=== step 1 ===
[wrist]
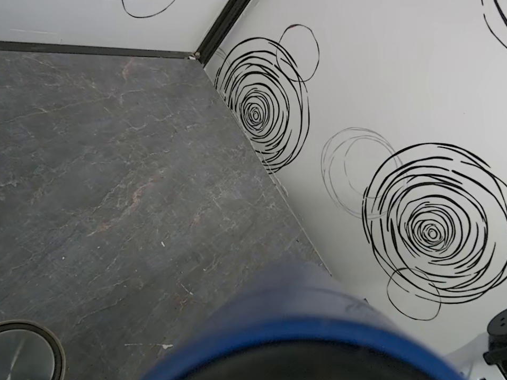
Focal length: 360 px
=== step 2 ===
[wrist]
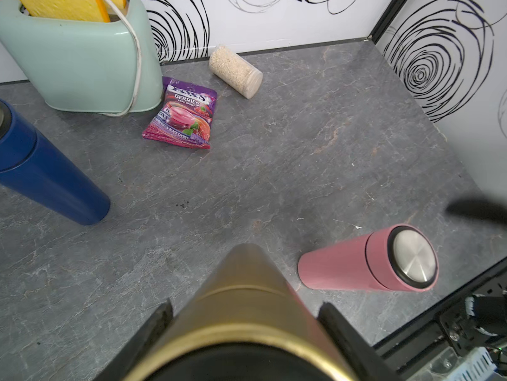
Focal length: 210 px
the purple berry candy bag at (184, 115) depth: 44.0 cm.
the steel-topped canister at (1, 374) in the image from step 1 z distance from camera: 24.7 cm.
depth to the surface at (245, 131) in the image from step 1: 96.6 cm.
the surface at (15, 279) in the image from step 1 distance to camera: 48.1 cm.
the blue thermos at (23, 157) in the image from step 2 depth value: 20.3 cm.
